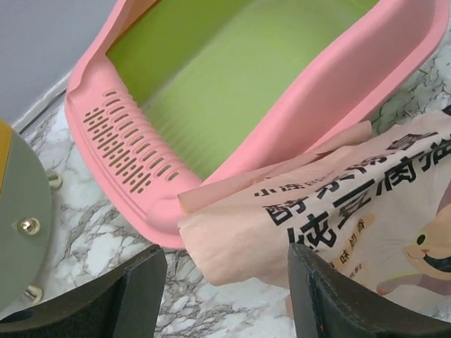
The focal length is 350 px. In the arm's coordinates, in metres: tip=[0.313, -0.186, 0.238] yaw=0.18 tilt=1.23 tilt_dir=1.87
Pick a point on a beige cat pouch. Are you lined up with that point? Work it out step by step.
Beige cat pouch: pixel (416, 212)
Going straight down, the gripper lands at: (255, 268)
Offset right in the picture ≈ 0.091 m
Offset up in the picture ≈ 0.034 m
Picture right, in the arm's axes = (cos(yaw), sin(yaw)) = (cos(0.18), sin(0.18)) = (0.984, 0.179)
Picture up, in the arm's axes = (-sin(yaw), cos(yaw)) = (-0.179, 0.984)
Move = offset right × picture right + offset up × picture up = 0.091 × (0.984, 0.179) + 0.034 × (-0.179, 0.984) = (0.083, 0.050) m
Target = tip + move = (0.313, -0.186) + (0.083, 0.050) = (0.396, -0.136) m
Distance to move = √(0.083² + 0.050²) = 0.097 m
Lined up (within 0.02 m)? 0.097 ≥ 0.02, so no
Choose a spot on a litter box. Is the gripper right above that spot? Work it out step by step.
Litter box: pixel (200, 85)
Going straight down, the gripper lands at: (255, 268)
Offset right in the picture ≈ -0.115 m
Offset up in the picture ≈ 0.267 m
Picture right, in the arm's axes = (cos(yaw), sin(yaw)) = (cos(0.18), sin(0.18)) = (0.984, 0.179)
Picture up, in the arm's axes = (-sin(yaw), cos(yaw)) = (-0.179, 0.984)
Move = offset right × picture right + offset up × picture up = -0.115 × (0.984, 0.179) + 0.267 × (-0.179, 0.984) = (-0.161, 0.242) m
Target = tip + move = (0.313, -0.186) + (-0.161, 0.242) = (0.152, 0.056) m
Distance to move = √((-0.161)² + 0.242²) = 0.291 m
Lined up (within 0.02 m)? 0.291 ≥ 0.02, so no
